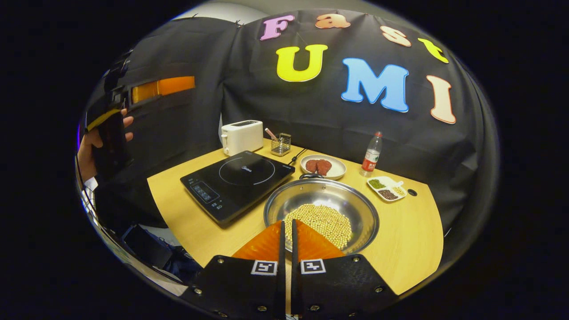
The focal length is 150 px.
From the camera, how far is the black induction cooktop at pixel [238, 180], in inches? 17.1 in
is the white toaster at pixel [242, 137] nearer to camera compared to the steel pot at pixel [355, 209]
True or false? false
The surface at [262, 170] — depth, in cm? 50.0 cm
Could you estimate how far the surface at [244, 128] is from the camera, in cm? 64.0 cm
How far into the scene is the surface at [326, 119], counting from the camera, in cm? 70.6 cm
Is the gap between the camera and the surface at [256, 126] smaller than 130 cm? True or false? true
